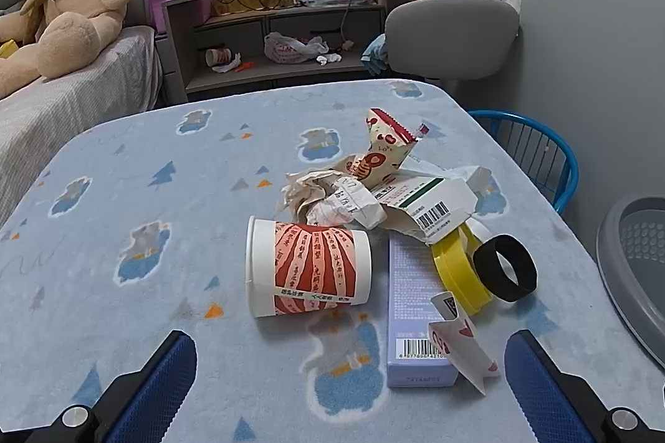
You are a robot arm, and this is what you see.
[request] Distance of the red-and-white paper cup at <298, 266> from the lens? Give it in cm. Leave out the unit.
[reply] 23.7
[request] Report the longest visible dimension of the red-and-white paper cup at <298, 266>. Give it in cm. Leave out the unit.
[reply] 8.0
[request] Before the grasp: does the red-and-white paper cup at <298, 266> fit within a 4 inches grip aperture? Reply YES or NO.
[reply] YES.
